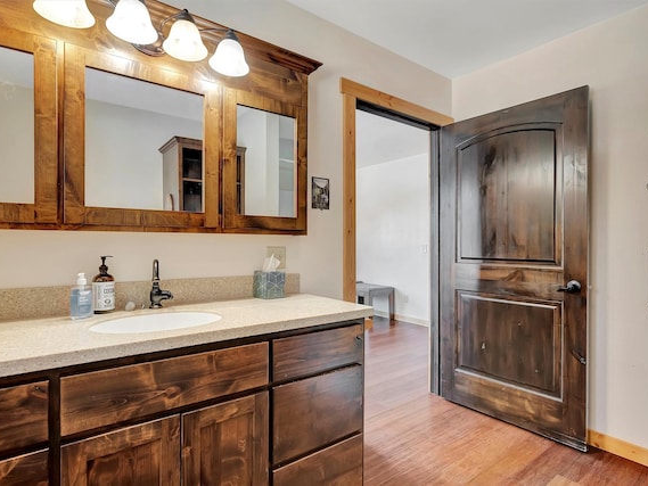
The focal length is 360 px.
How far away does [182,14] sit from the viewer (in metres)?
1.37

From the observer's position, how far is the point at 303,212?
1.85 m

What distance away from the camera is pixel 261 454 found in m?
1.20

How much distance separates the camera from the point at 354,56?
84.4 inches

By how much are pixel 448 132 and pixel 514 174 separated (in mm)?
592

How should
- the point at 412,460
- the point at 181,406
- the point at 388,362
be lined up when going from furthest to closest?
the point at 388,362 → the point at 412,460 → the point at 181,406

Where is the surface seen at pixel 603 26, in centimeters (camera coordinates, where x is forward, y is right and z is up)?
(206, 158, 123)

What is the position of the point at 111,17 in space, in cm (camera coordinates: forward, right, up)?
(127, -77, 81)

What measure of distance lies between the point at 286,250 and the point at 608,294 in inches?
71.8

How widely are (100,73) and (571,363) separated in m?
2.71

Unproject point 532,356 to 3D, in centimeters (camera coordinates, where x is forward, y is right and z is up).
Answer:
(223, 128, -70)

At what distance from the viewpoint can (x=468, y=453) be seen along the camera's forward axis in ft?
6.58

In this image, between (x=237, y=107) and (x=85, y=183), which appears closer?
(x=85, y=183)

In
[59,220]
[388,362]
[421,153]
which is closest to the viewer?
[59,220]

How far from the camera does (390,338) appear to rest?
4.35m

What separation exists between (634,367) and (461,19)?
2.12 metres

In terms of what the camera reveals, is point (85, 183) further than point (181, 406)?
Yes

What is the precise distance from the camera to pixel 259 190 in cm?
172

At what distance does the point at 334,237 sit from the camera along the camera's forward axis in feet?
6.70

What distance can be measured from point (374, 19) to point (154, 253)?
1703 mm

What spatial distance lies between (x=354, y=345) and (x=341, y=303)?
20 cm

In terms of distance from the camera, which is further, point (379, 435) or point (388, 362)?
point (388, 362)

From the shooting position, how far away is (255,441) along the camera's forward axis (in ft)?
3.90
